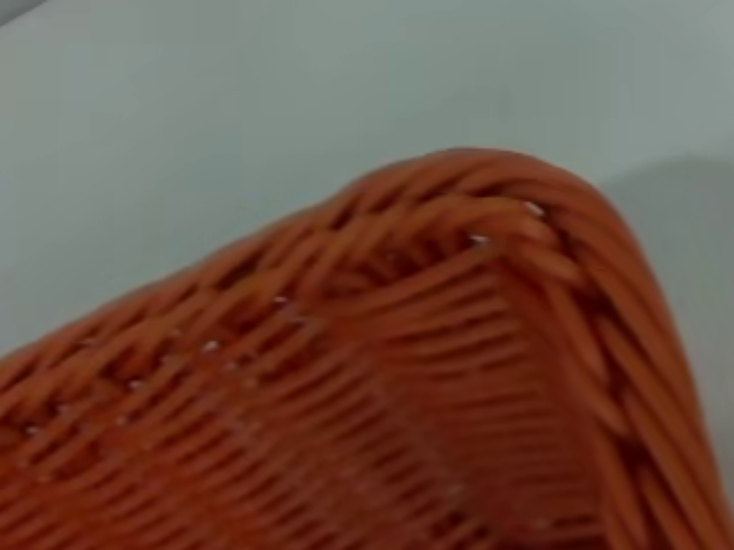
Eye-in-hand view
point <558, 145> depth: 30 centimeters
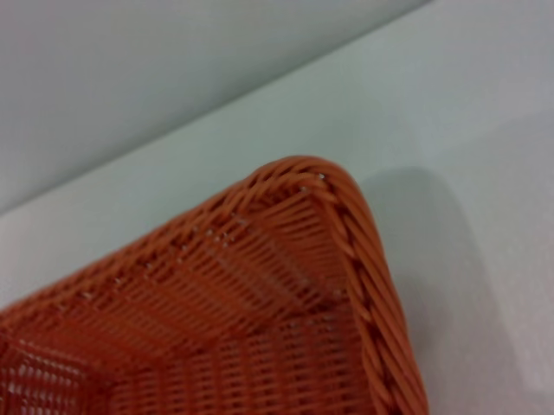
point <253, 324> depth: 31 centimeters
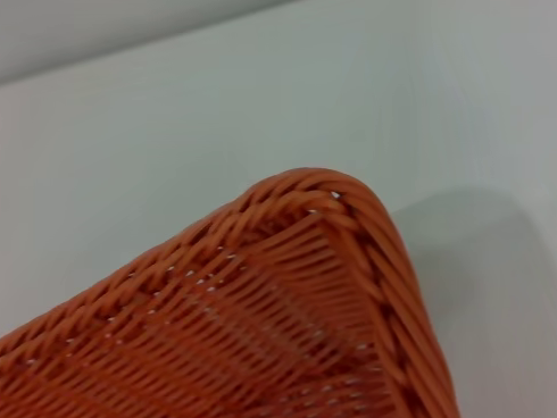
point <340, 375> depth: 28 centimeters
